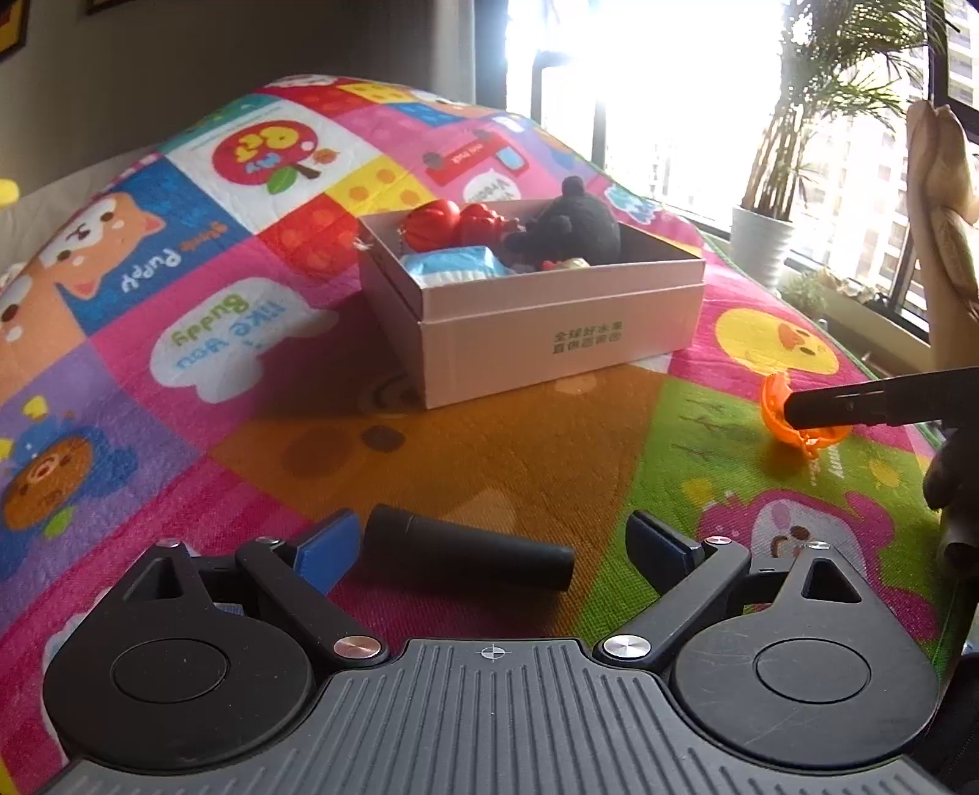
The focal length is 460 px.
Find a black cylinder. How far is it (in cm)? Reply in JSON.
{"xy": [469, 554], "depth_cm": 15.1}
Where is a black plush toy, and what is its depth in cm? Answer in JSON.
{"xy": [569, 230], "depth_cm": 29.2}
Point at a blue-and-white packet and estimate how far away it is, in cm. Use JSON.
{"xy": [456, 266], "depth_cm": 27.7}
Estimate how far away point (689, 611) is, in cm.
7.0
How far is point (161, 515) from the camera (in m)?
0.173
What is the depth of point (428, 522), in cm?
15.9
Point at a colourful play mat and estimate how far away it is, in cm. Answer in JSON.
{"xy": [184, 343], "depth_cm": 30.1}
